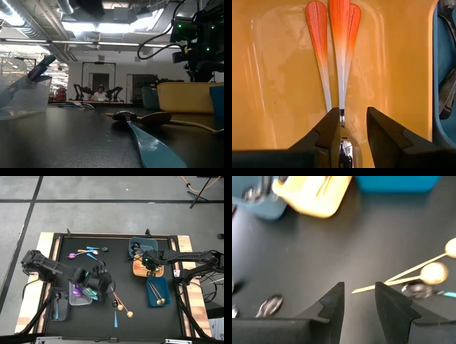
vertical fingertip jog to the yellow tray seen at column 232, row 74 in wrist frame:
2.8 centimeters up
the yellow tray seen at column 232, row 74 left-right relation to gripper:
left
remaining stroke from fingertips to the orange spoons seen at column 334, row 36:
5.2 centimeters
lateral correction for the orange spoons seen at column 334, row 36:
1.1 centimeters to the left
